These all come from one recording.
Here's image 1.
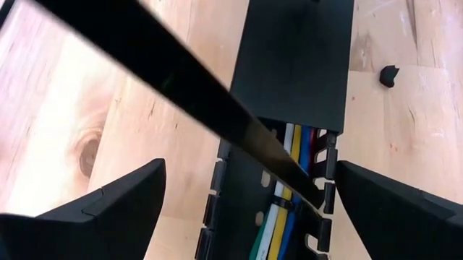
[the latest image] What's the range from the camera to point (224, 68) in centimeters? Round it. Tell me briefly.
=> The z-distance from the camera to point (224, 68) is 16cm.
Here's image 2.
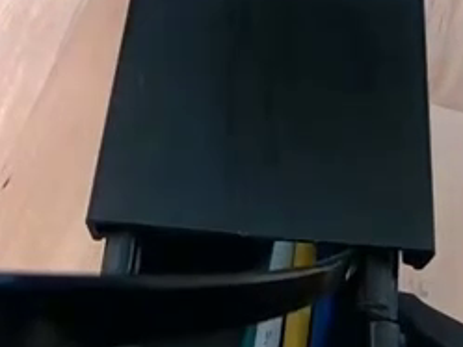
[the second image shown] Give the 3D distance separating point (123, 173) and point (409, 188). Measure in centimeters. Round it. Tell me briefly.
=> Taking depth into account, point (123, 173) and point (409, 188) are 4cm apart.
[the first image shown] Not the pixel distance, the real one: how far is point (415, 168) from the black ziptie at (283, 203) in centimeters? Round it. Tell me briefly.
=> Going straight from point (415, 168) to the black ziptie at (283, 203) covers 8cm.
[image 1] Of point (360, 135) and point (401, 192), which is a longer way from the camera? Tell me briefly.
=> Between point (360, 135) and point (401, 192), the greater distance from the camera belongs to point (360, 135).
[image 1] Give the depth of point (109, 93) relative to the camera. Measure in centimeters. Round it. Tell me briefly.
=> Point (109, 93) sits 16cm from the camera.
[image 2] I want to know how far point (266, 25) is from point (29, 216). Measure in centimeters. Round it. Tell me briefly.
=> As the crow flies, point (266, 25) to point (29, 216) is 7cm.
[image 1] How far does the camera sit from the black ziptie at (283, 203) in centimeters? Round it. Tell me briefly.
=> Seen from the camera, the black ziptie at (283, 203) lies at a depth of 13cm.
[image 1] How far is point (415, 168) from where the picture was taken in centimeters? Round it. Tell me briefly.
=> The range from the camera to point (415, 168) is 14cm.
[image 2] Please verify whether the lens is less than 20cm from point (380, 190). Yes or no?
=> yes
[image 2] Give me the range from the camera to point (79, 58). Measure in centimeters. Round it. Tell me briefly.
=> In camera coordinates, point (79, 58) has a depth of 16cm.
